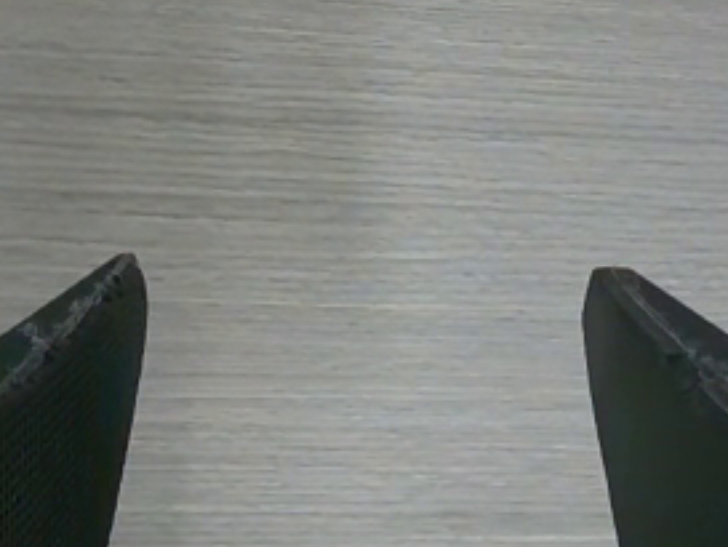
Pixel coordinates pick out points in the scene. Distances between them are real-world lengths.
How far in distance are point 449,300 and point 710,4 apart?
0.423ft

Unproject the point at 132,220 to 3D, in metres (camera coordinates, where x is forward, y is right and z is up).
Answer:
(0.326, -0.072, 0.017)

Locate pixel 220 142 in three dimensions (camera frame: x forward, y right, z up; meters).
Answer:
(0.325, -0.045, 0.041)

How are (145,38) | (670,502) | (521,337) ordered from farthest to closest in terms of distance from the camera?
(521,337)
(145,38)
(670,502)

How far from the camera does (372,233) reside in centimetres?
33.4

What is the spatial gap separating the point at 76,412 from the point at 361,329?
0.738 feet

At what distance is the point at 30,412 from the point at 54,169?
0.235m

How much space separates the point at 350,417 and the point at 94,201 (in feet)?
0.346

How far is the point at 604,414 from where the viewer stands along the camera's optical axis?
0.140m

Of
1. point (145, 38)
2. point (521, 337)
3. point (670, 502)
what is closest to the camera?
point (670, 502)

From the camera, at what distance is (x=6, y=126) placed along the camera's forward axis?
0.319 metres

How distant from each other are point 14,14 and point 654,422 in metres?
0.260

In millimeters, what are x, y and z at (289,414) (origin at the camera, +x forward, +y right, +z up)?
(341, -24, -44)

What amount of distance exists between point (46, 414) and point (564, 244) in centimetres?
25.4

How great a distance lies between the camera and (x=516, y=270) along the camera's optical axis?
0.340 m

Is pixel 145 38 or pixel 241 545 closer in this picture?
pixel 145 38

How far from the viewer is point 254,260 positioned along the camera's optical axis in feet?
1.088

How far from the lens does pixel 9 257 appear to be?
1.066ft

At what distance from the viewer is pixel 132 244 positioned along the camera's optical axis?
32.8cm

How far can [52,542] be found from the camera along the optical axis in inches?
4.28

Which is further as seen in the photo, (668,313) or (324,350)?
(324,350)

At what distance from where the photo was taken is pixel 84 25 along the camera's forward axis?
31.6 cm
